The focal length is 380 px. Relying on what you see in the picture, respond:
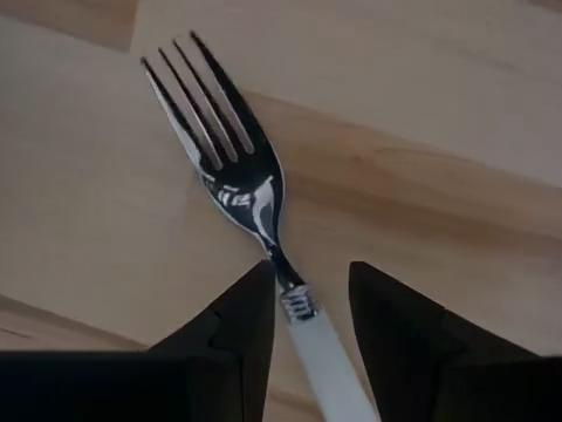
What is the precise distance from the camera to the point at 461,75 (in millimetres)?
105

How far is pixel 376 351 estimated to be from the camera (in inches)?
3.30

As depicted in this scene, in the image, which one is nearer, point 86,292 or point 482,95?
point 482,95

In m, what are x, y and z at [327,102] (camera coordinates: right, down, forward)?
(0.013, -0.031, 0.109)

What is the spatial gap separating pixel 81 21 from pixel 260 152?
6.3cm

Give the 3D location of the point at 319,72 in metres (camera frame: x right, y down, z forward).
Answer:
(0.011, -0.039, 0.107)

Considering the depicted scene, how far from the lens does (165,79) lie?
0.110m

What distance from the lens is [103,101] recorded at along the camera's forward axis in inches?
4.41

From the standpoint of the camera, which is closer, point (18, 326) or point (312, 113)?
point (312, 113)

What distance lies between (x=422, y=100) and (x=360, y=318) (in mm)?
63

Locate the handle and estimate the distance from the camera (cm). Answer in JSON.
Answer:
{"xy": [315, 352], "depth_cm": 12.3}

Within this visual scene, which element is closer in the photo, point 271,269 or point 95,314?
point 271,269

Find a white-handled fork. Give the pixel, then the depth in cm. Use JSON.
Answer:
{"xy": [238, 175], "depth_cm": 11.1}

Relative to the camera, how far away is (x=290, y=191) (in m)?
0.115

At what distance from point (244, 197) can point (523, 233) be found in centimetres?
8.5

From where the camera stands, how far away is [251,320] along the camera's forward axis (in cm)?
6.9

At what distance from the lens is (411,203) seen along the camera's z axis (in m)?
0.113

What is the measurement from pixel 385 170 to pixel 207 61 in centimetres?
6.0

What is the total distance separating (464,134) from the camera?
0.355 ft
